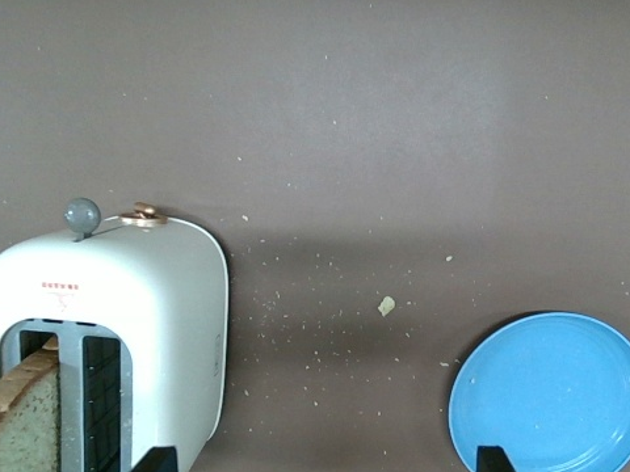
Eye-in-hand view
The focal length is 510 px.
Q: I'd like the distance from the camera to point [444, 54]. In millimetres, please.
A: 456 mm
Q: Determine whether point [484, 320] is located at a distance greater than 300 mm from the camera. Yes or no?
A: Yes
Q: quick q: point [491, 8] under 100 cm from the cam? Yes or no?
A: Yes
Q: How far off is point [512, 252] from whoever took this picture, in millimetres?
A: 473 mm
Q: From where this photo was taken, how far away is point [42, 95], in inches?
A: 19.3 in
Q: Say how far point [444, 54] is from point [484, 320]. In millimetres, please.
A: 253 mm
